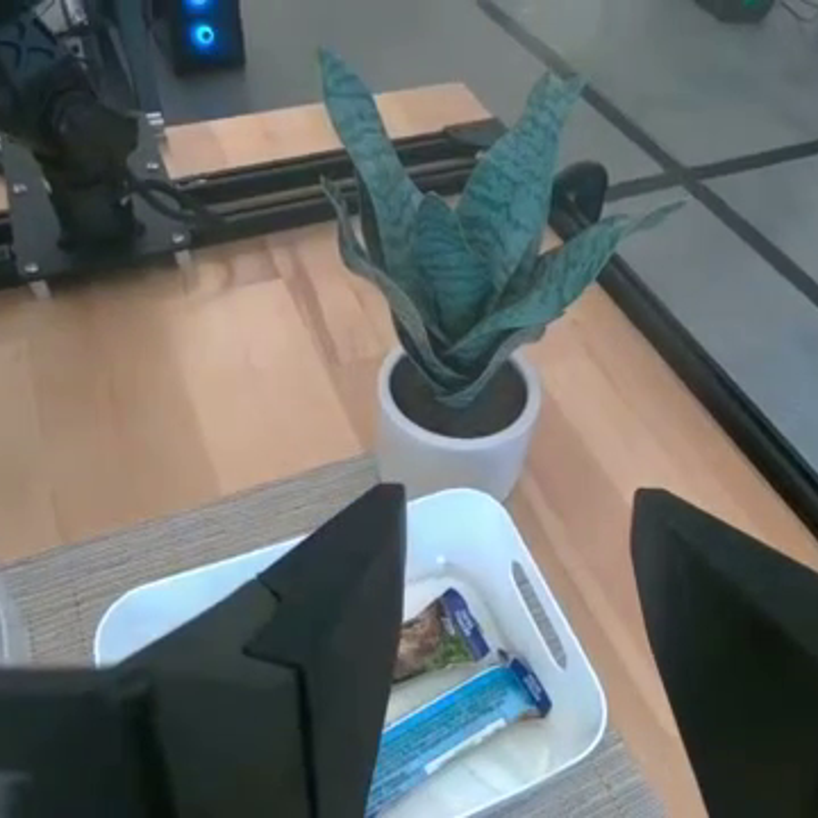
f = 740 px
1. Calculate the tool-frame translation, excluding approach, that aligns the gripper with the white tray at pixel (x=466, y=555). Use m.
0.004 metres left / 0.161 metres down
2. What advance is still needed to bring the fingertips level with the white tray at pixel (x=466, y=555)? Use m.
0.252 metres
